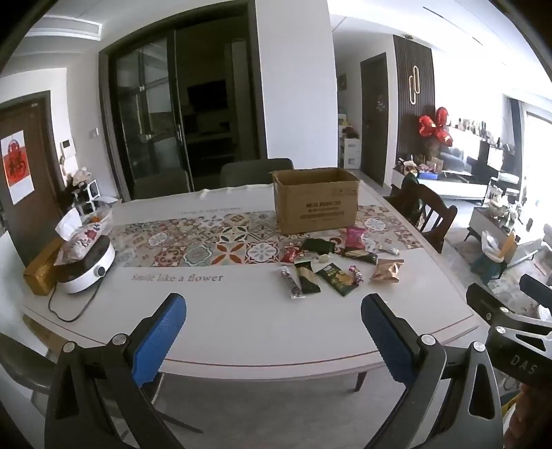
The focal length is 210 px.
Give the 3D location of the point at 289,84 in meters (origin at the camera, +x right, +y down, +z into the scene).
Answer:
(0.121, -1.146, 1.326)

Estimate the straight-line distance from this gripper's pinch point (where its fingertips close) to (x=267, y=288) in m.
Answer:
0.34

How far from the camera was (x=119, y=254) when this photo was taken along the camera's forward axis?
58.3 centimetres

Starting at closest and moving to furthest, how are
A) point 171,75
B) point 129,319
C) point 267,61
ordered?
point 129,319
point 267,61
point 171,75

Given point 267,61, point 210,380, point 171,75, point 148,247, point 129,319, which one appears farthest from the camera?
point 171,75

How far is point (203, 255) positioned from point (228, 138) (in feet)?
5.24

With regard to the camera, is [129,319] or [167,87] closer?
[129,319]

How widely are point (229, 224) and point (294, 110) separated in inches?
47.40

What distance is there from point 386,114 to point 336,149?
4.914ft

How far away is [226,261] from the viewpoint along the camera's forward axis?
555 millimetres

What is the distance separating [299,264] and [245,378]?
312mm

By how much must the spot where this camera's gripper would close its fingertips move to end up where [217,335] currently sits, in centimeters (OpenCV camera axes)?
(-10.5, 15.4, 22.4)

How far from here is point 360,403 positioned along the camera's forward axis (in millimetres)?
683

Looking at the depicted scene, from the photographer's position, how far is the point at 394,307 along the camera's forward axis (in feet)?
1.26

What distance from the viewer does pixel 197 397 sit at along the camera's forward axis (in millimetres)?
740

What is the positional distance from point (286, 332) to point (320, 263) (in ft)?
0.72

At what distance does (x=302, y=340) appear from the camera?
0.34 m

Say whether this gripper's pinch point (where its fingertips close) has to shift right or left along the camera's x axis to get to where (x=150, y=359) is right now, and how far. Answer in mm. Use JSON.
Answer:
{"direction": "left", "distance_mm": 52}

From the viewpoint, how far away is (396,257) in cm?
53.1

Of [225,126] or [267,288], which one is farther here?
[225,126]

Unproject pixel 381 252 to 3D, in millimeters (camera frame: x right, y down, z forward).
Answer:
(311, 51, 556)

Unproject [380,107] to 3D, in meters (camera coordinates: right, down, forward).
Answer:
(1.508, -1.800, 2.331)

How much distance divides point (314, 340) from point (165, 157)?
2.31 meters

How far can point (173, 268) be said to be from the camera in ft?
1.73

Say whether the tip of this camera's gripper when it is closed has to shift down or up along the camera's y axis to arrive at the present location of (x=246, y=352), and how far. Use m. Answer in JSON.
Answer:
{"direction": "down", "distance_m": 0.168}

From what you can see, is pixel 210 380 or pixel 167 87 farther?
pixel 167 87

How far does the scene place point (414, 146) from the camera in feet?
7.09
